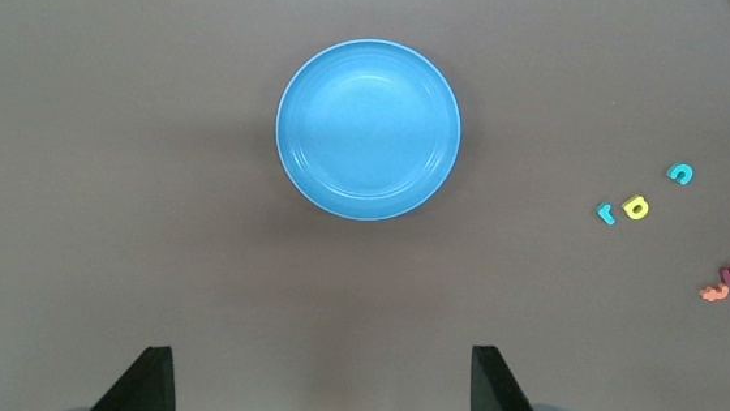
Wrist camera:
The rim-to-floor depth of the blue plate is 2 centimeters.
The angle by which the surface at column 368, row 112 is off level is 0°.
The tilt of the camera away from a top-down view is 20°.
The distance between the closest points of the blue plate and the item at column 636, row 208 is 21 centimeters.
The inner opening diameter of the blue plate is 19 centimeters.
